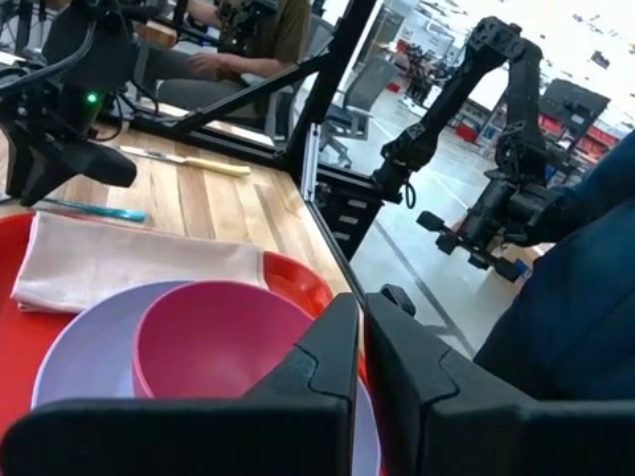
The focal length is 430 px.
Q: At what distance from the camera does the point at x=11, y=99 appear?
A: Approx. 0.374 meters.
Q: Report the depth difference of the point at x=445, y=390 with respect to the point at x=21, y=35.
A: Approx. -2.149 meters.
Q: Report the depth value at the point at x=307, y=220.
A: Approx. 0.723 meters.
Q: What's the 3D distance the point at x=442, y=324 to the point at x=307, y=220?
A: Approx. 1.640 meters.
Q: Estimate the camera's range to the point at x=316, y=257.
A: Approx. 0.632 meters.
